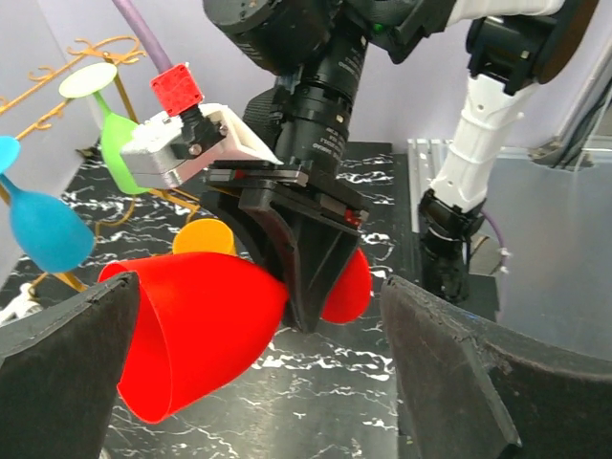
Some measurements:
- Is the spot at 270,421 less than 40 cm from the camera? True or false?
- false
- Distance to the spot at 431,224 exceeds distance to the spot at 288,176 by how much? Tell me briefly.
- Roughly 44.3 cm farther from the camera.
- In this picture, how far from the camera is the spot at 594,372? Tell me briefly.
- The depth is 6.7 cm.
